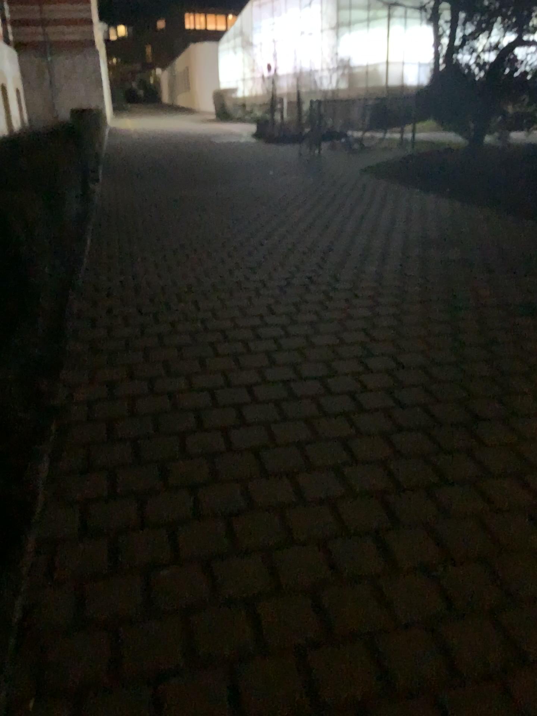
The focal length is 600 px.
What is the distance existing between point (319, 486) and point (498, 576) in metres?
0.71

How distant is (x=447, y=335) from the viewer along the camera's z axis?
376 cm

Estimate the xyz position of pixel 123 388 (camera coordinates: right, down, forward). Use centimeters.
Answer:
(-74, 20, 309)

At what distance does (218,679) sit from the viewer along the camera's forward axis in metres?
1.58

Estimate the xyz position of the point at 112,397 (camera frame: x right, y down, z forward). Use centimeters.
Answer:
(-78, 24, 300)

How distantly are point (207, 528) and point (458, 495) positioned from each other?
974 mm

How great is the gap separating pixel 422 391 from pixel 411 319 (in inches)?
41.3

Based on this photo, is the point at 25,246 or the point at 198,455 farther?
the point at 25,246

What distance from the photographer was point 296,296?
4.46 metres

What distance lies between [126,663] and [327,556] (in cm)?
71

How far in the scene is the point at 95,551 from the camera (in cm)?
201

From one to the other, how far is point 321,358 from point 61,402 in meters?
1.44

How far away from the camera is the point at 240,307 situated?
13.9 feet

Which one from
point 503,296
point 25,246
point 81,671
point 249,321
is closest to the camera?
point 81,671

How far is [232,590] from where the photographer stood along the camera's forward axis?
1.86 metres

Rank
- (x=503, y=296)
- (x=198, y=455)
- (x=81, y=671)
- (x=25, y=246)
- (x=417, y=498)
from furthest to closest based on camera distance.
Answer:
(x=503, y=296) > (x=25, y=246) > (x=198, y=455) > (x=417, y=498) > (x=81, y=671)

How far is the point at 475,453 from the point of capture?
2.58 m

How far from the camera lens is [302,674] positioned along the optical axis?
1.60 metres

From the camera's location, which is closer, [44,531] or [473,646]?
[473,646]

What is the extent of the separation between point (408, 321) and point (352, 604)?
97.2 inches

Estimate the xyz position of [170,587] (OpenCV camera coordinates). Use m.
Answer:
(-0.30, 0.74, 1.87)

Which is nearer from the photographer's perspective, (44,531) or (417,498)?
(44,531)

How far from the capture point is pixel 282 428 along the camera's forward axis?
109 inches
